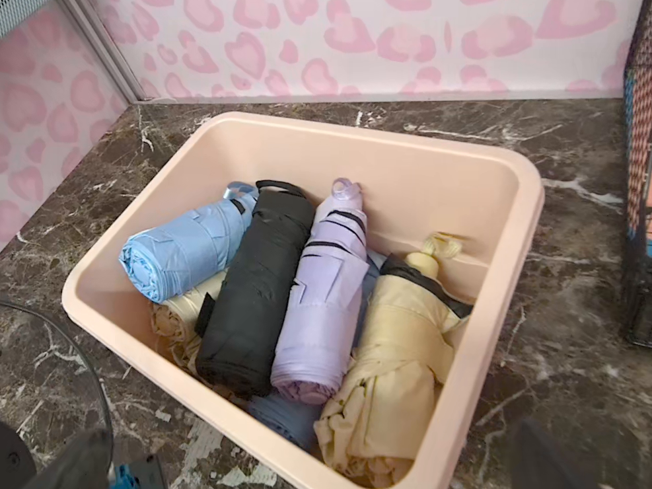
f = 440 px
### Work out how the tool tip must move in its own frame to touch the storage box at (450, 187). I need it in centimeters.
right by 11.2 centimetres, down by 4.4 centimetres, forward by 22.9 centimetres

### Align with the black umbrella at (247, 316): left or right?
left

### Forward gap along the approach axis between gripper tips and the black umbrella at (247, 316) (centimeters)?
19.9 centimetres

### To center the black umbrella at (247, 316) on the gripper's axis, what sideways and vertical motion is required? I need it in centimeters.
left by 3.4 centimetres, down by 12.9 centimetres

